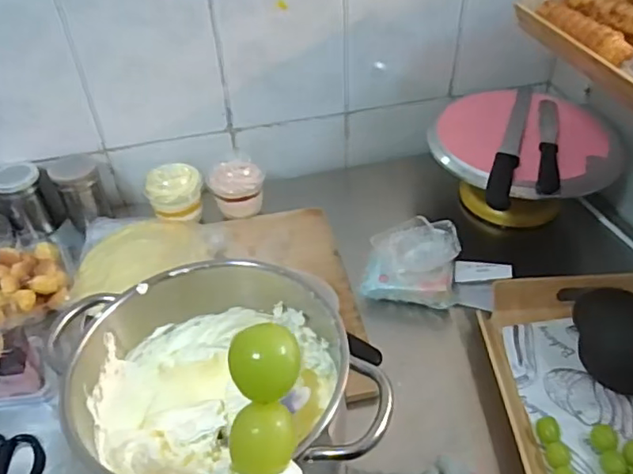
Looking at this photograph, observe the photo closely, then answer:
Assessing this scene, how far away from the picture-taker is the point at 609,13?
698mm

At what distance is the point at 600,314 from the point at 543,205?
0.26m

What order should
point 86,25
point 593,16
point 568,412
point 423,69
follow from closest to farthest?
point 568,412
point 593,16
point 86,25
point 423,69

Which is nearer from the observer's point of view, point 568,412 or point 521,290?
point 568,412

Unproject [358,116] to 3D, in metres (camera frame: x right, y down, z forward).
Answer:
(0.074, -0.211, 0.991)

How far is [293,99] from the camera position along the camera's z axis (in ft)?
3.10

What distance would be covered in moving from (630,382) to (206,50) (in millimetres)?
733

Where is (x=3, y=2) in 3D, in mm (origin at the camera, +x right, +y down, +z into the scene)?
(-402, -302, 754)

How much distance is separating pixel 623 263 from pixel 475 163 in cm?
31.8

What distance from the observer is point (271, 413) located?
208mm

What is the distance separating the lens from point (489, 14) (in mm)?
934

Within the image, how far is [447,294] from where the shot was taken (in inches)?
30.31

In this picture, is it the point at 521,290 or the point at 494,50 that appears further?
the point at 494,50

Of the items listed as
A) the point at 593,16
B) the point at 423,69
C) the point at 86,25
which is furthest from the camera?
the point at 423,69

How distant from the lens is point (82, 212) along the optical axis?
91.5 cm

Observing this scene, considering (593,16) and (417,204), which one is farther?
(417,204)

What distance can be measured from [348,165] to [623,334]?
547 mm

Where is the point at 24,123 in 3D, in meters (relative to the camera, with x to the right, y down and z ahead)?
(-0.435, -0.169, 0.872)

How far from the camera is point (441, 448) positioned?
624 mm

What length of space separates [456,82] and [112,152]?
1.971 ft

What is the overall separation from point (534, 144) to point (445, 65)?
9.28 inches

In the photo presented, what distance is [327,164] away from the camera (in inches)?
40.83

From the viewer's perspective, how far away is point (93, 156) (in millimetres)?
928
